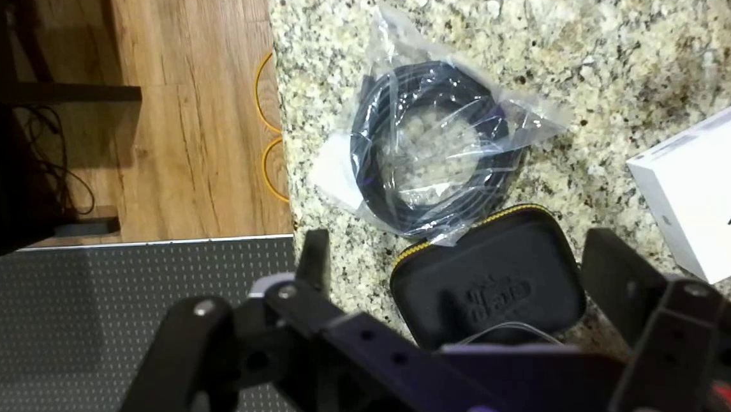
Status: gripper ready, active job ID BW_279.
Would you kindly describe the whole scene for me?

The camera looks down on a speckled granite counter where a bagged coil of black cable, a black case with a yellow zipper and a white box are resting. To the left is a wood-look floor with a dotted grey surface below it and some dark furniture at the edge. Black gripper parts reach in from the bottom of the view.

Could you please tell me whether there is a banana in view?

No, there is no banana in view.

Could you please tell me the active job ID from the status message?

The active job ID is BW_279.

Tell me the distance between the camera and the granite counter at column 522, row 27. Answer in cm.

36.1cm.

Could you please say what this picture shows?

It shows a speckled stone counter holding a coiled black cable in a clear plastic bag, a black zippered case and a white box, with a wooden floor beside it.

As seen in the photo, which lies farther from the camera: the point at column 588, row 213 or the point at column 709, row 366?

The point at column 588, row 213.

